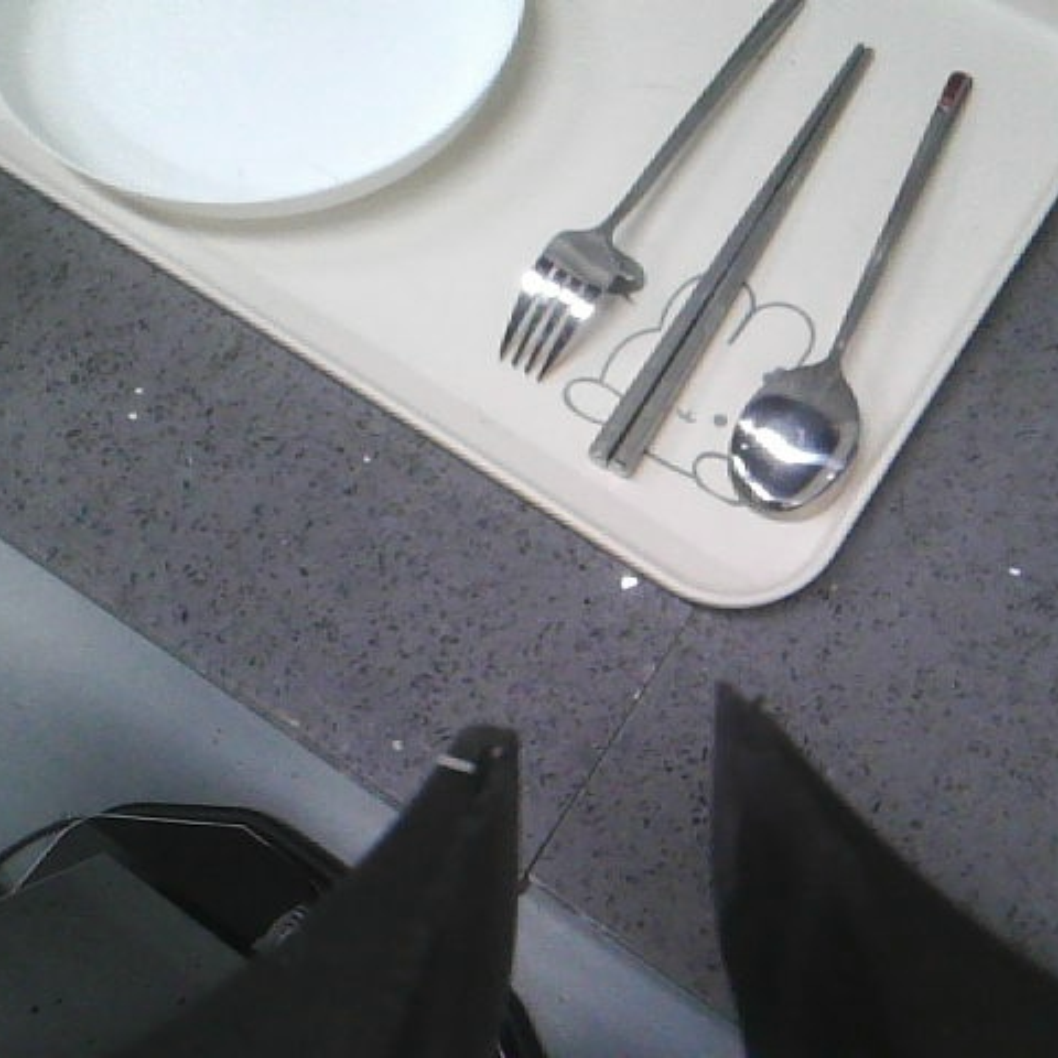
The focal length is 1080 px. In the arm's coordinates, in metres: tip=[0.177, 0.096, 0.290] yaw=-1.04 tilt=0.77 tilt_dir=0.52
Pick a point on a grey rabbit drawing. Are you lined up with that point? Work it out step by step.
Grey rabbit drawing: at (715, 362)
Going straight down, the gripper lands at: (624, 910)
Offset right in the picture ≈ 0.032 m
Offset up in the picture ≈ 0.162 m
Picture right, in the arm's axes = (cos(yaw), sin(yaw)) = (cos(-1.04), sin(-1.04)) = (0.506, -0.862)
Picture up, in the arm's axes = (-sin(yaw), cos(yaw)) = (0.862, 0.506)
Move = offset right · picture right + offset up · picture up = 0.032 · (0.506, -0.862) + 0.162 · (0.862, 0.506) = (0.156, 0.054) m
Target = tip + move = (0.177, 0.096) + (0.156, 0.054) = (0.333, 0.150) m
Length of the move = √(0.156² + 0.054²) = 0.165 m
Lined up (within 0.02 m)? 0.165 ≥ 0.02, so no
